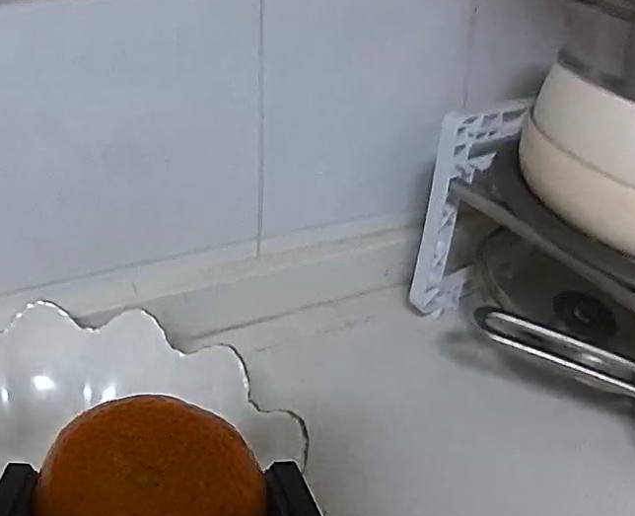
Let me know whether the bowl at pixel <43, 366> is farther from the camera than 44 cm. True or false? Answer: False
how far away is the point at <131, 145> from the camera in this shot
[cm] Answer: 35.4 cm
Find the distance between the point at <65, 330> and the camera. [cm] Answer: 33.5 cm
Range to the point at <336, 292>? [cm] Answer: 48.9 cm
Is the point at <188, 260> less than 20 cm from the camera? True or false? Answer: False
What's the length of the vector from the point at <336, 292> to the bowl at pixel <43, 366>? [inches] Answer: 9.5 in
